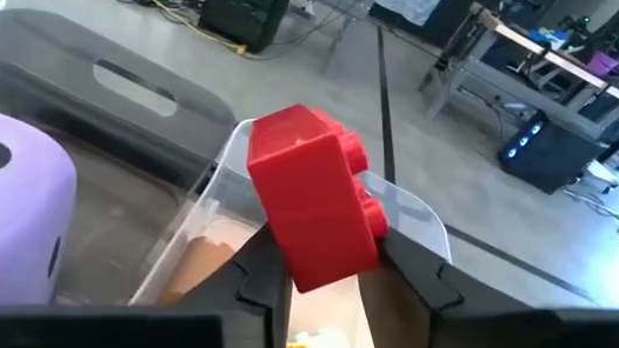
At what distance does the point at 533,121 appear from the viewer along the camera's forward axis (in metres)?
3.001

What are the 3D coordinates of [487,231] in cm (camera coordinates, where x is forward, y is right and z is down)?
(226.4, 102.3, 32.7)

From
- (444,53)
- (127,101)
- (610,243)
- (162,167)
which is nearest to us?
(127,101)

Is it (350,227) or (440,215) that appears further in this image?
(440,215)

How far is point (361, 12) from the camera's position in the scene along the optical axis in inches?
101.08

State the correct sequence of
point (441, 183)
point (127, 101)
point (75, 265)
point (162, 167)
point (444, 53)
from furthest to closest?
1. point (444, 53)
2. point (441, 183)
3. point (162, 167)
4. point (127, 101)
5. point (75, 265)

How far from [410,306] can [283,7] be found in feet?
8.813

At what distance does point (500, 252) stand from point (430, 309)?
7.758 feet

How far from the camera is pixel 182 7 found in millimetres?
2650

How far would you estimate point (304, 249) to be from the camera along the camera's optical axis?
0.272 feet

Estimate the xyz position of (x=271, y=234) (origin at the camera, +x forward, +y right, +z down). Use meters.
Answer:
(0.089, -0.009, 0.014)

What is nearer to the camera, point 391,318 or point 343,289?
point 391,318

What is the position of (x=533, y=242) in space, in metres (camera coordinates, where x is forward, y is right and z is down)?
(2.405, 1.362, 0.417)

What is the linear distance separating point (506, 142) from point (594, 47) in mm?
915

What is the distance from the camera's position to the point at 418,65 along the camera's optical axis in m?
4.265

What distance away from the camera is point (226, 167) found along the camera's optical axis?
8.54 inches

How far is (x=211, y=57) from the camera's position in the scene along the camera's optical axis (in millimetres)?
2319

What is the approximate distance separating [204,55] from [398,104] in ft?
5.237

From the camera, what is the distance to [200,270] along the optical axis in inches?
7.16

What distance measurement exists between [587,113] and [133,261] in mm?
3711

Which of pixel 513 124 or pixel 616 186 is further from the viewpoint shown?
pixel 616 186

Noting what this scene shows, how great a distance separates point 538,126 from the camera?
293.1 centimetres

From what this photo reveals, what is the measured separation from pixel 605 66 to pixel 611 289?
159.3 centimetres
